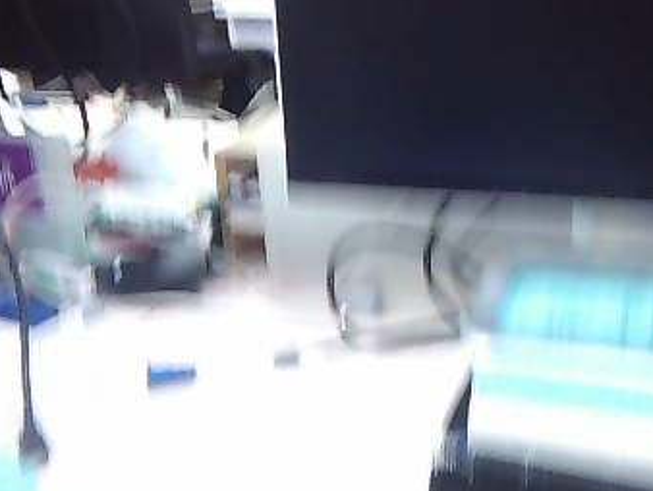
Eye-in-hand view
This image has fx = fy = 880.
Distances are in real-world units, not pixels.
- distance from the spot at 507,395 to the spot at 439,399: 0.15 meters
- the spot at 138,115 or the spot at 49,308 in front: the spot at 49,308
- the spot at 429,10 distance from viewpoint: 0.50 meters
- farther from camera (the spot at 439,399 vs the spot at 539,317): the spot at 439,399
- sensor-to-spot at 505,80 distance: 0.50 meters
